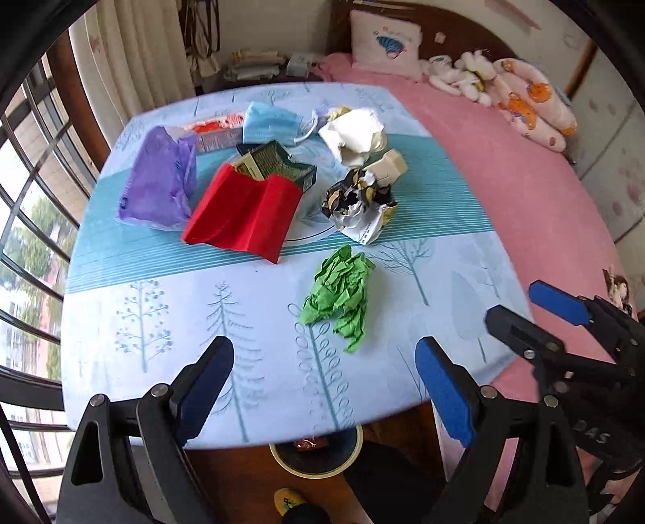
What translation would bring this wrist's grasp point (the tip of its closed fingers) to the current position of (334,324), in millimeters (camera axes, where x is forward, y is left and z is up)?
(96, -12, -14)

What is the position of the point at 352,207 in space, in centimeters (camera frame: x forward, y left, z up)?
(25.0, -3.2, 6.7)

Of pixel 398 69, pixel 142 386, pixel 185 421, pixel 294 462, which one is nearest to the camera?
pixel 185 421

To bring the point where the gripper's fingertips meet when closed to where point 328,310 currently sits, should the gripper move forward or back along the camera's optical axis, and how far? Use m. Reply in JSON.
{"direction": "forward", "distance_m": 0.089}

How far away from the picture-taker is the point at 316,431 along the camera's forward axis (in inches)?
7.65

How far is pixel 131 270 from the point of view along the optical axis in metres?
0.240

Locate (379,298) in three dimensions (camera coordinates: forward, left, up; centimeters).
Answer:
(25.6, -6.2, -2.7)

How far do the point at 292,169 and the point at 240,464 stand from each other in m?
0.931

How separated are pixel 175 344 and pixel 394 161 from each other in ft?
1.050

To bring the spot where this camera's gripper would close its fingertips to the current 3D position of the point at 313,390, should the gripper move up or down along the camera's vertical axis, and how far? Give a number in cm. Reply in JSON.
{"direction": "down", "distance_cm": 7.4}

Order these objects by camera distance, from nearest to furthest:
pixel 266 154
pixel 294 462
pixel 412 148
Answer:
pixel 266 154 → pixel 412 148 → pixel 294 462

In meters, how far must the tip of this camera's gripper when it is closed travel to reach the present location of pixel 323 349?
0.105

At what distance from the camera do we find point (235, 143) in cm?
33.3

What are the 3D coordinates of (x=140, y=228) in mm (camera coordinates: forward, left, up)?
(265, 244, 60)

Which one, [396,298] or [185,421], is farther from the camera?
[396,298]

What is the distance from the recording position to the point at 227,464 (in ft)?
2.133

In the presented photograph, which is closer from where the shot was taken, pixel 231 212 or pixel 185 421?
pixel 185 421

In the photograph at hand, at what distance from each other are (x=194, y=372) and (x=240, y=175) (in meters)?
0.217

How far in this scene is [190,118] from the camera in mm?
379

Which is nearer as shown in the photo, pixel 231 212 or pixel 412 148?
pixel 231 212

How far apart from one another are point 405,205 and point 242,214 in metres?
0.211

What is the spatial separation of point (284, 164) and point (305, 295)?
17.2cm

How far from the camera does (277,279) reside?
10.03 inches

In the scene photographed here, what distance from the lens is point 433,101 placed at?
0.801 m

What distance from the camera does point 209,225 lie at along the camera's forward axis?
22.6 cm

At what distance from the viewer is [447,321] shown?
250mm

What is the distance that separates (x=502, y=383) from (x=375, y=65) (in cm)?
126.7
